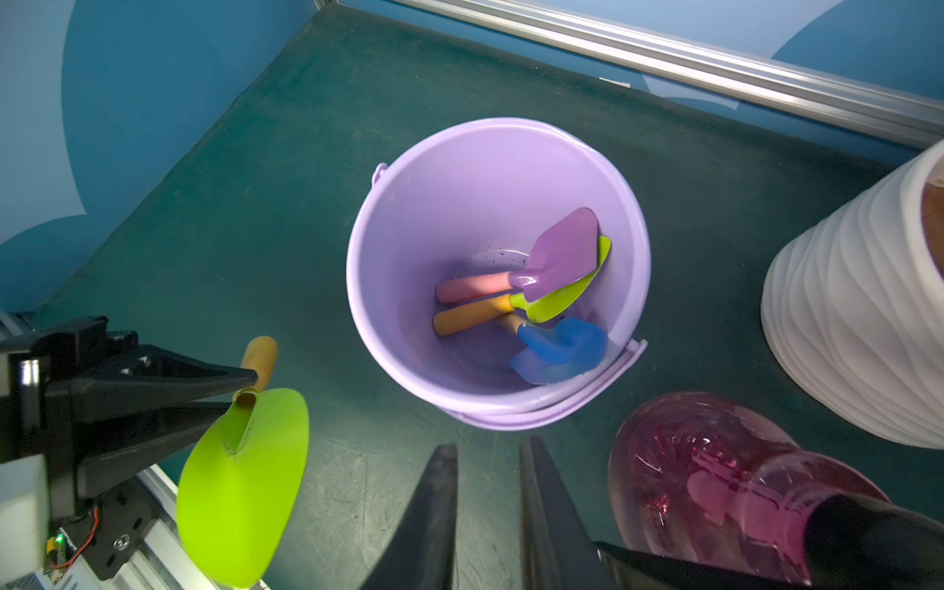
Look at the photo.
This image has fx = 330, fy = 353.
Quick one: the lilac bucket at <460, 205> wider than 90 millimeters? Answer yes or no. yes
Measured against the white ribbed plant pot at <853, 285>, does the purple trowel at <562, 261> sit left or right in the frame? left
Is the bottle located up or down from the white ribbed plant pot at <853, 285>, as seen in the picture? down
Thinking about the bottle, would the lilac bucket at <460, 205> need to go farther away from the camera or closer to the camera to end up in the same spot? closer
